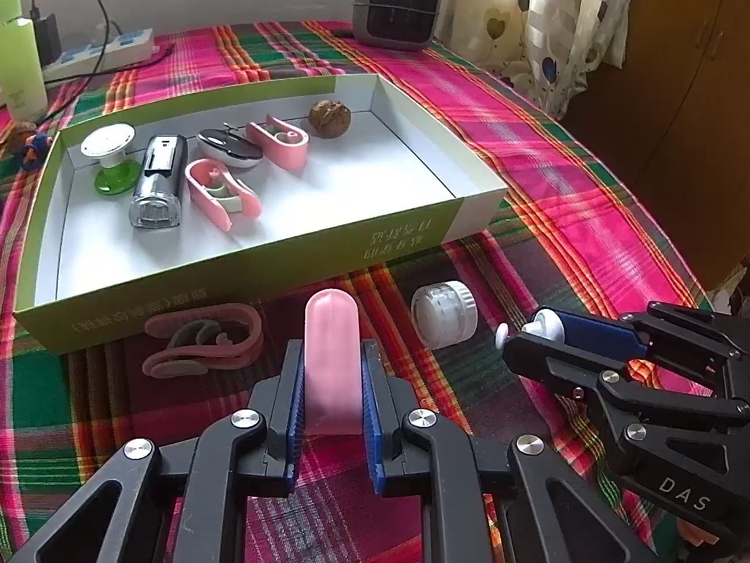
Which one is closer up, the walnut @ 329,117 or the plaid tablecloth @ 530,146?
the walnut
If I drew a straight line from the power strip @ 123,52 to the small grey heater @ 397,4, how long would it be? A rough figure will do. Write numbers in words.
three hundred forty-five millimetres
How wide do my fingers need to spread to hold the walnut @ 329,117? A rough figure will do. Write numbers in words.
twenty-nine millimetres
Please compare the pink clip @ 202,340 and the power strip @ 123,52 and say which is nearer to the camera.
the pink clip
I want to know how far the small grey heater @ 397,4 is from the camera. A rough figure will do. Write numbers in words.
three hundred sixty millimetres
